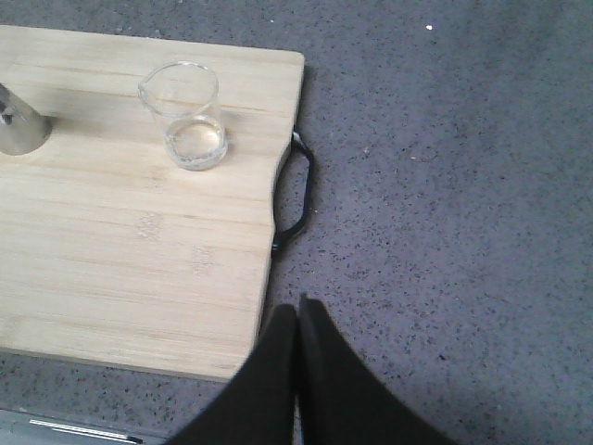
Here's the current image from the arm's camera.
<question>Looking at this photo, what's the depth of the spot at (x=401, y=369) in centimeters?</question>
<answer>27.5 centimetres</answer>
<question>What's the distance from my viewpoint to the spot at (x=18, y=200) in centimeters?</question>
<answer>31.7 centimetres</answer>
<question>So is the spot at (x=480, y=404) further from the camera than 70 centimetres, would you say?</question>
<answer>Nope</answer>
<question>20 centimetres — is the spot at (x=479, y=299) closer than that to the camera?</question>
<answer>Nope</answer>
